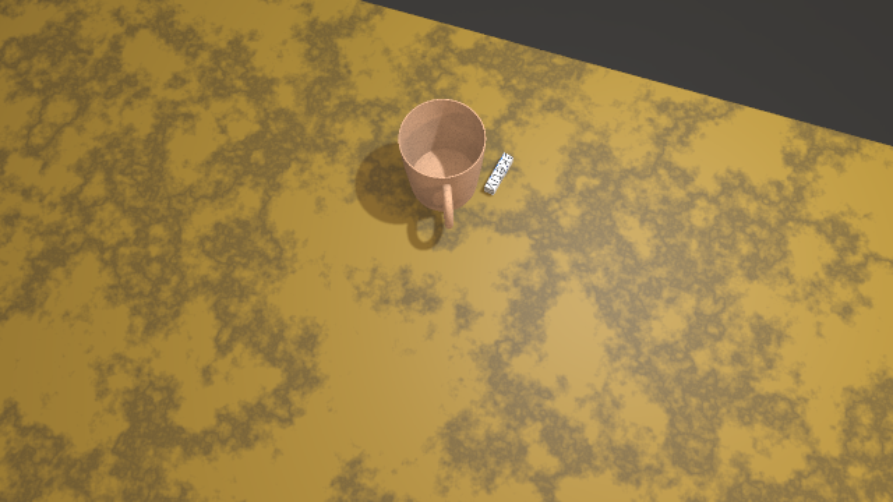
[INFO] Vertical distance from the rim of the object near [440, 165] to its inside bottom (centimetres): 10.9
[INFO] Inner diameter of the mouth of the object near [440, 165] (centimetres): 9.1
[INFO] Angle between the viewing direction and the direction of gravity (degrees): 17
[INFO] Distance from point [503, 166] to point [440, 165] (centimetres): 7.8
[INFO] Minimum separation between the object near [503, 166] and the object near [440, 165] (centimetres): 0.9
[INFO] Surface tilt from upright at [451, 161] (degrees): 90
